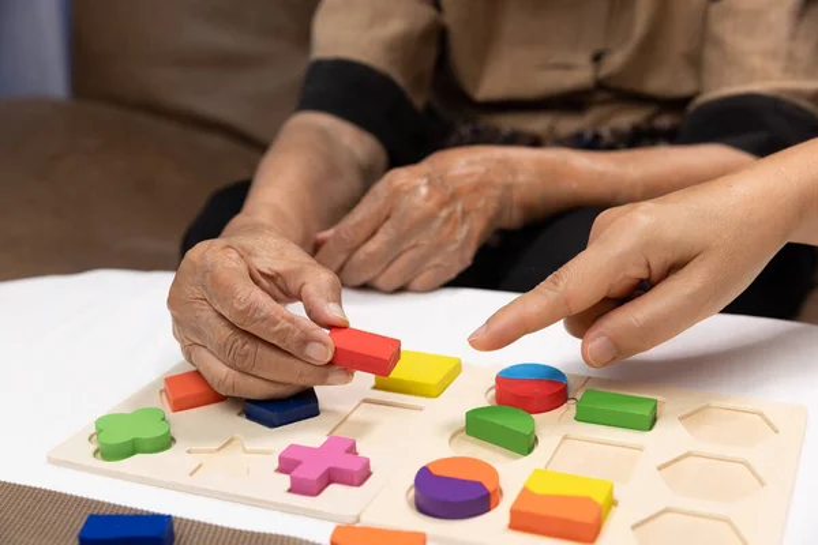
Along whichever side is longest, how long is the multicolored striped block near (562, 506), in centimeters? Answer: 4.3 centimeters
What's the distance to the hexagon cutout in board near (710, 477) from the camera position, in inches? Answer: 26.0 inches
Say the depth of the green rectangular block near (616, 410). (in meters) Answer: 0.705 meters
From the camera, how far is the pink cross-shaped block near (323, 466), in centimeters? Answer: 66.5 centimeters
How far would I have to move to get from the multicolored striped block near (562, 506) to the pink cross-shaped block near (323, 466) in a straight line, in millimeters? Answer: 112 millimeters
